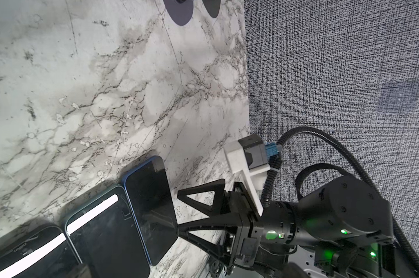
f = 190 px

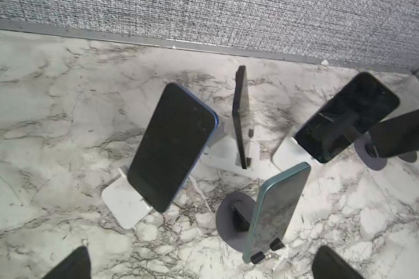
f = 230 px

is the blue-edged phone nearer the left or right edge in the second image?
right
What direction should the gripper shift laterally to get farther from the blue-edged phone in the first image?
right
